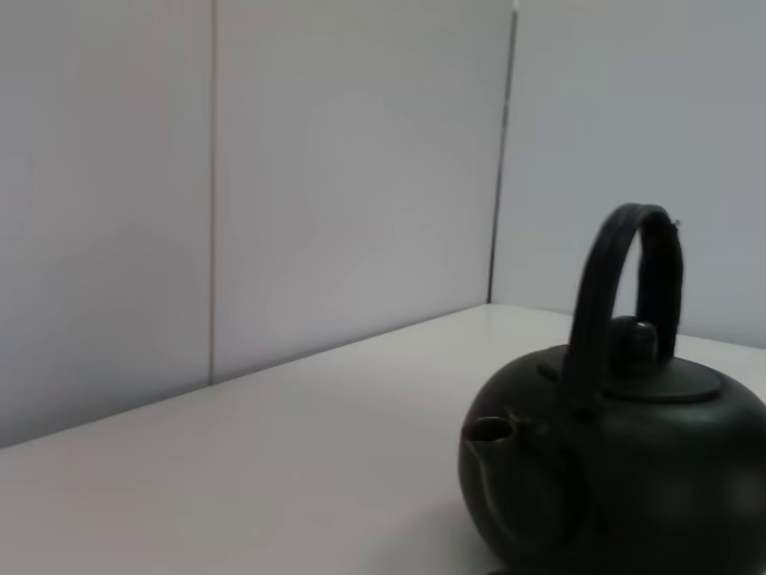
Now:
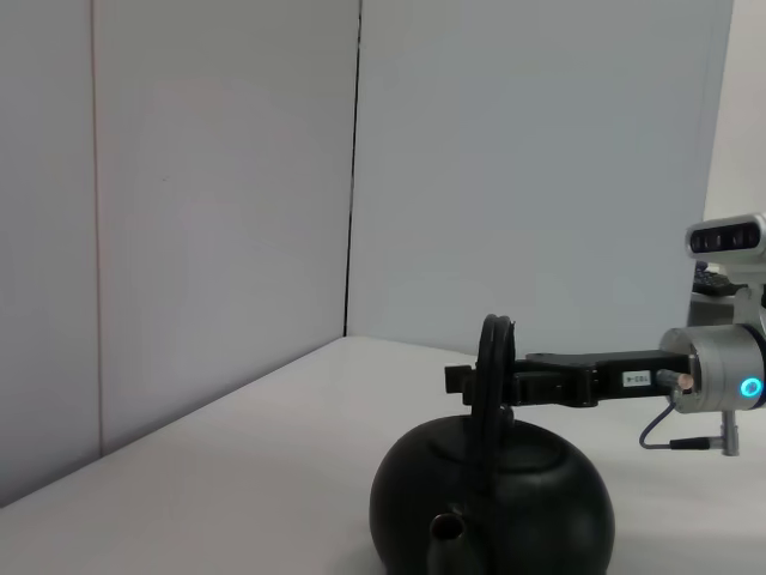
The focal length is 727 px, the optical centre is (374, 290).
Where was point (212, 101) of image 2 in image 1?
[344, 23]
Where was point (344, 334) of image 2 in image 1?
[487, 301]
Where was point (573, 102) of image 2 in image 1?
out of view
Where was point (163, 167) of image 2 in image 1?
[286, 88]
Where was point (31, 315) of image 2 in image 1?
[139, 225]
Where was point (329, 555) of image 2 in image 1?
[425, 498]
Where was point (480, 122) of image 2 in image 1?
[654, 58]
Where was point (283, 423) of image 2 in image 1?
[402, 373]
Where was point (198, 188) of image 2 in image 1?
[324, 117]
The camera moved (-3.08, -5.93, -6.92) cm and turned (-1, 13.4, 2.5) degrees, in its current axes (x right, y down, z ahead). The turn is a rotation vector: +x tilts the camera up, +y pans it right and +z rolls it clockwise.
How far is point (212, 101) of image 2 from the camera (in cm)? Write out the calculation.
In image 1: (344, 23)
Lens distortion: small
With the camera's turn undone = (344, 23) rotated by (1, -13.4, -2.5) degrees = (155, 3)
Shift in y = 3 - 101 = -98 px
Pixels from centre = 3 - 290 = -287 px
Depth = (focal length * move down - pixels from centre * move ahead) / shift = (727 * (-5.93) - (-287) * (-6.92)) / (-98) = (-4311.11 - 1986.04) / (-98) = -6297.15 / (-98) = 64.3 cm
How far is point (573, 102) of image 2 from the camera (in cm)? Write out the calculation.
In image 1: out of view, so can't triangulate
Depth by eye: about 80.2 cm
